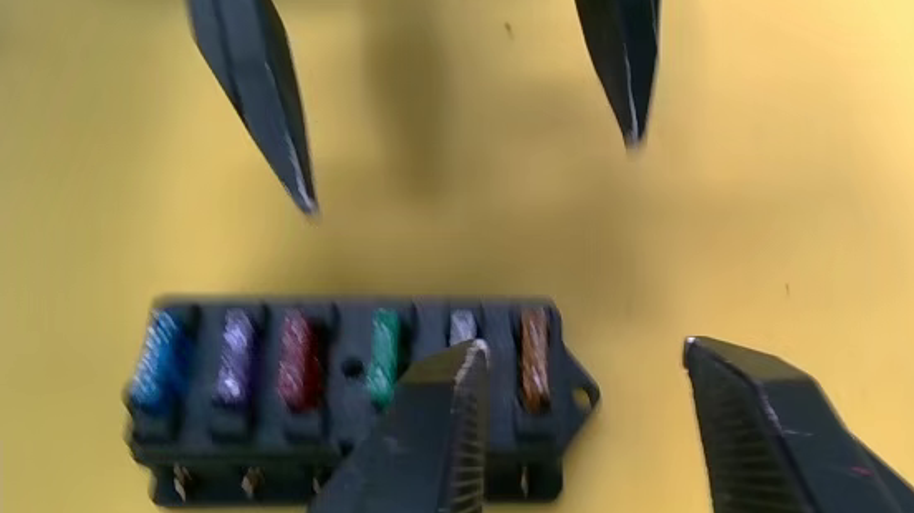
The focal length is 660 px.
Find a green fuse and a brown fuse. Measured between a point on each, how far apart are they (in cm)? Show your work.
Green fuse: pixel (381, 378), depth ~ 13.8 cm
Brown fuse: pixel (535, 316), depth ~ 14.8 cm
Gap across the image ~ 3.5 cm
Depth gap = 14.8 - 13.8 = 1.0 cm
Distance = sqrt(gap across the image**2 + depth gap**2) = sqrt(3.5**2 + 1.0**2) = 3.6 cm
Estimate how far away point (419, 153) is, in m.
0.192
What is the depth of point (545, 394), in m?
0.139
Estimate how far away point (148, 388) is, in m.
0.134
